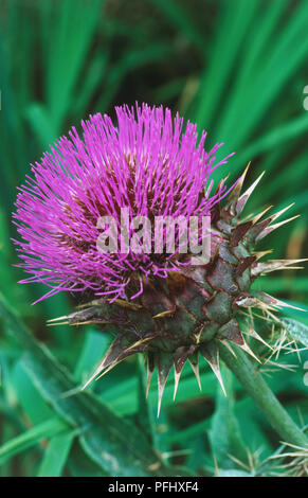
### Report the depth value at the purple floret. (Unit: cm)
15.3 centimeters

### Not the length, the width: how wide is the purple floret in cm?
4.8 centimeters

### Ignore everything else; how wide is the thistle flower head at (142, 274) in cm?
4.9 centimeters

